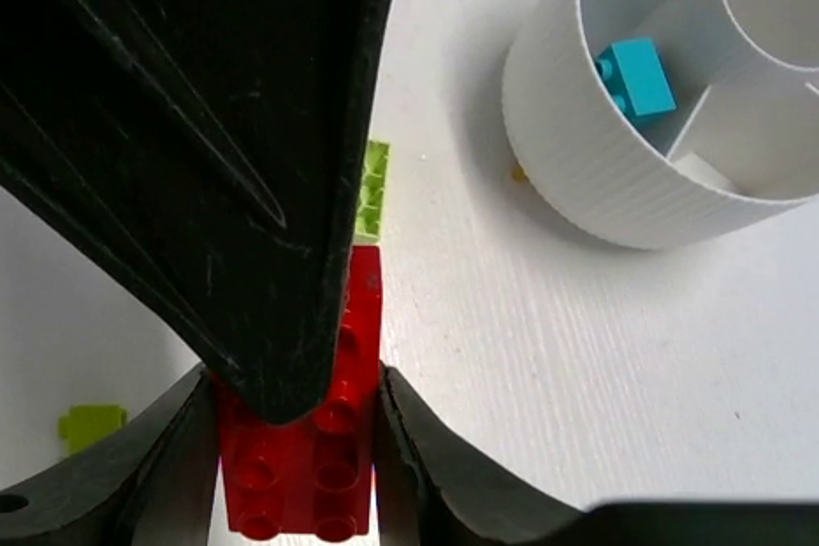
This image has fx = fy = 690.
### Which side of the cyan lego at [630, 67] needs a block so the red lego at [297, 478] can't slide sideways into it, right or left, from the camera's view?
Left.

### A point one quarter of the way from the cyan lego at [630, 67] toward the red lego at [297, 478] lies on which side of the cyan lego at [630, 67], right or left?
Left.

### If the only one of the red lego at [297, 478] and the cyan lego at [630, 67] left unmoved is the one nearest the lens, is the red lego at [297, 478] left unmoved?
Yes.

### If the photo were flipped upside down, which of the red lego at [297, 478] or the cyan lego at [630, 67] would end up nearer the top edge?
The red lego.

